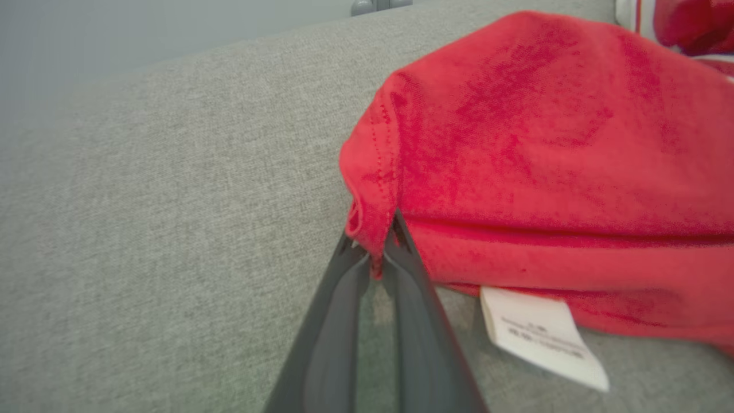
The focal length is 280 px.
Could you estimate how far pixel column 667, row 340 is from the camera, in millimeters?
Approx. 88mm.
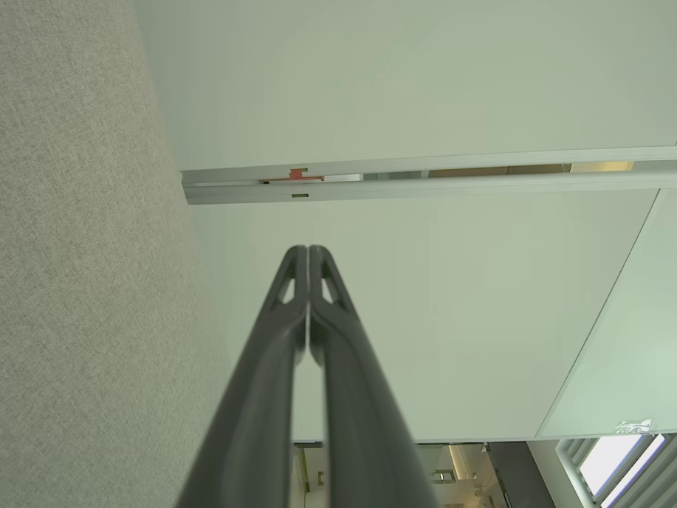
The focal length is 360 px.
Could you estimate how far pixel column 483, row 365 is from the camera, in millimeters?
Approx. 1089mm.
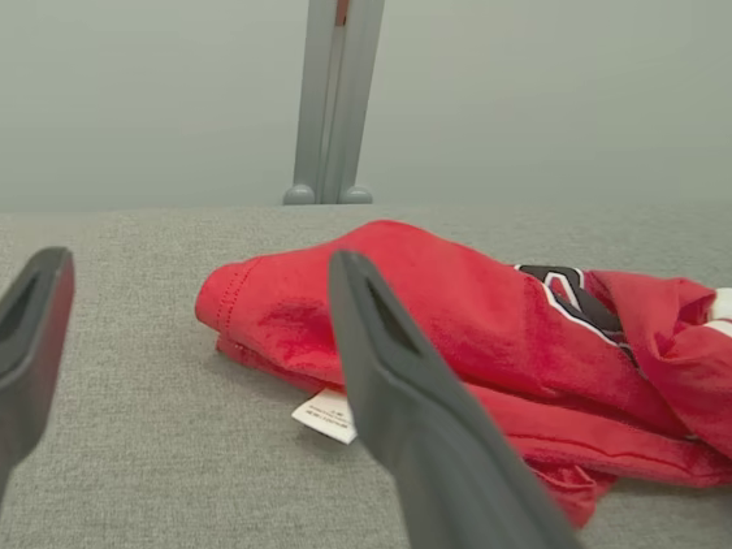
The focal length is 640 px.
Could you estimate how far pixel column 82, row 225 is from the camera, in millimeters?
Approx. 412mm.
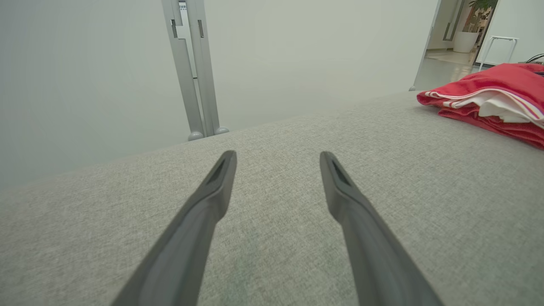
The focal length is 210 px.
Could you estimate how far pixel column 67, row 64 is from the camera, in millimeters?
Approx. 380mm.
